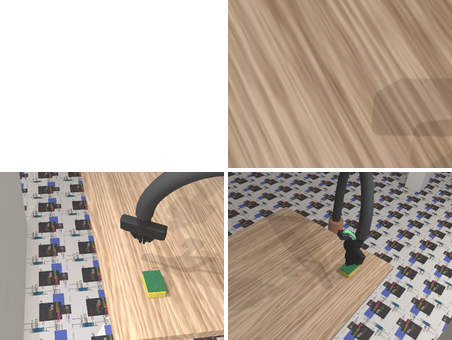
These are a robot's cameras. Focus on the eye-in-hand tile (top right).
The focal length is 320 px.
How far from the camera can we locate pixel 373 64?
0.903 ft

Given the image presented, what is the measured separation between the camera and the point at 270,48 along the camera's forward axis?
0.972 ft

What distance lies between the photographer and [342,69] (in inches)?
11.00

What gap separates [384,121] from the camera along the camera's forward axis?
0.861 feet
